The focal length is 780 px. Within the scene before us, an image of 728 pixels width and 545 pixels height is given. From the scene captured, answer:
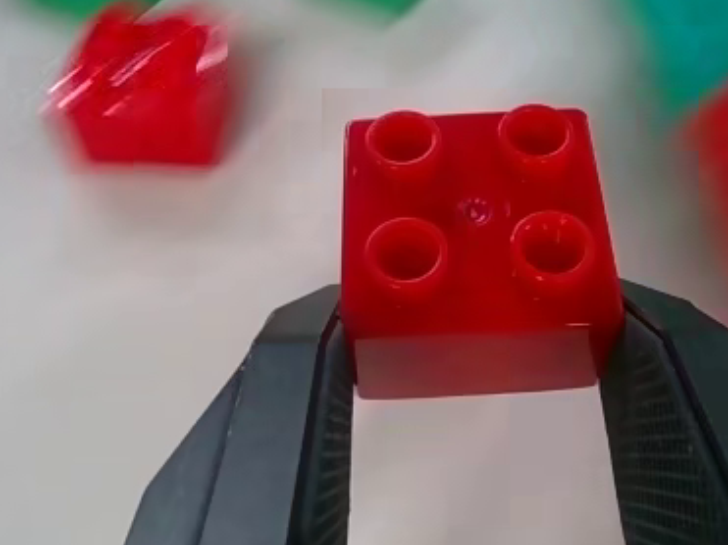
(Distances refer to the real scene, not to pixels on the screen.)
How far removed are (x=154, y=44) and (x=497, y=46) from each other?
0.285 feet

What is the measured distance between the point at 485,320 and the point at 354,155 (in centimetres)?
2.7

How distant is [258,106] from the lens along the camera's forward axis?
0.633 ft

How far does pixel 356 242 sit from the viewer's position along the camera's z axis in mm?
90

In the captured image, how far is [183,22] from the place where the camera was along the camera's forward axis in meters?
0.179

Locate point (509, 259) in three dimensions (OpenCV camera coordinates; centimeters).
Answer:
(1.6, -0.1, 8.7)

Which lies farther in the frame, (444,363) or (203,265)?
(203,265)

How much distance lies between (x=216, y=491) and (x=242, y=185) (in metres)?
0.121

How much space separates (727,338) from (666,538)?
20 millimetres

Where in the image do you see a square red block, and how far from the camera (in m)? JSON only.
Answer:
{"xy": [481, 253], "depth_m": 0.088}

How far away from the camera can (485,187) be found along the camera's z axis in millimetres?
92

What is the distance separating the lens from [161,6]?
8.60 inches

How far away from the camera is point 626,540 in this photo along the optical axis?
0.082 meters

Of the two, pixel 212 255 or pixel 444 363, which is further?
pixel 212 255

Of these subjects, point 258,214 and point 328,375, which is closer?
point 328,375

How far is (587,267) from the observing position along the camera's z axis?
3.26 inches

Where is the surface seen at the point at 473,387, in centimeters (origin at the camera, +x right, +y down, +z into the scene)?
(1.4, 1.4, 9.7)

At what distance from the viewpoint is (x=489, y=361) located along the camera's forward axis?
9.0 centimetres
